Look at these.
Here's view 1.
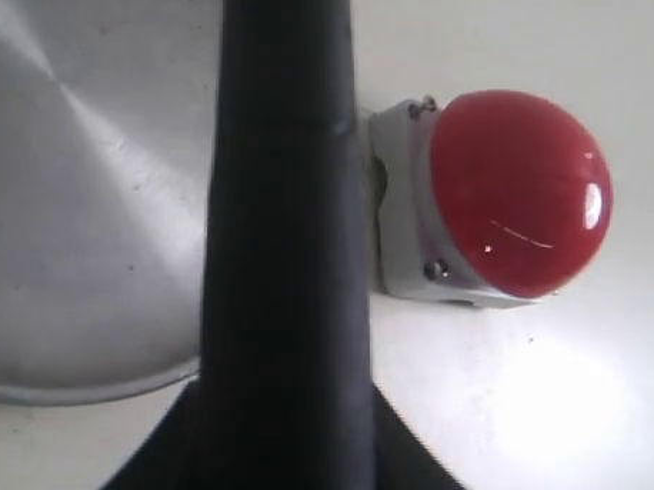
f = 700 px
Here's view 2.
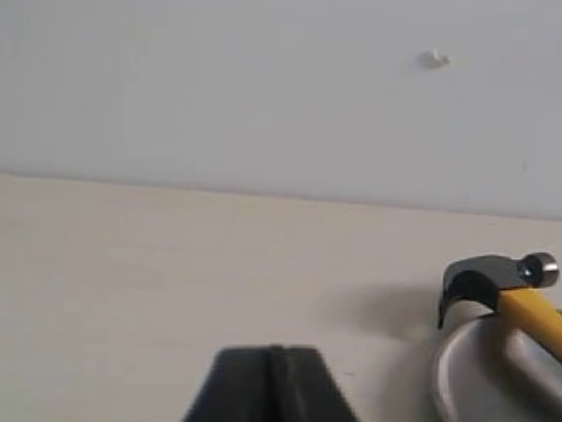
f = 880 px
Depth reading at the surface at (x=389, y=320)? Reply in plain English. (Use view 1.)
About 30.0 cm from the camera.

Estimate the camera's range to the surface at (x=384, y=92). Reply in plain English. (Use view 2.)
It's 67.5 cm away.

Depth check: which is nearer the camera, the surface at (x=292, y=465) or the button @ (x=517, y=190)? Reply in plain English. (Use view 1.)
The surface at (x=292, y=465) is closest.

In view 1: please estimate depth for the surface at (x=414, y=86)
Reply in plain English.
The depth is 34.5 cm.

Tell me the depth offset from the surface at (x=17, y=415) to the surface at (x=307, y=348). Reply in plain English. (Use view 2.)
That's about 7.9 cm.

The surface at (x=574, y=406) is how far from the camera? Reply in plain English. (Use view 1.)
The depth is 38.2 cm.

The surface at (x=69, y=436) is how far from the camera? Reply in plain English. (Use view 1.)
Around 20.0 cm.

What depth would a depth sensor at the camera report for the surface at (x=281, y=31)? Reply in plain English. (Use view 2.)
64.9 cm or so.

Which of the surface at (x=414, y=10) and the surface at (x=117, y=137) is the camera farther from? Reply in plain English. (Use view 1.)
The surface at (x=414, y=10) sits farther back.

